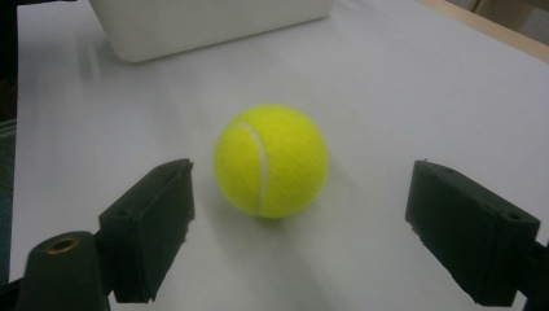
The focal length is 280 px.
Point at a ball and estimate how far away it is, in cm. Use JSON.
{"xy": [271, 161], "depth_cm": 13.9}
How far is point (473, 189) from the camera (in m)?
0.075
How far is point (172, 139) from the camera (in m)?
0.224
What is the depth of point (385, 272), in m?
0.163
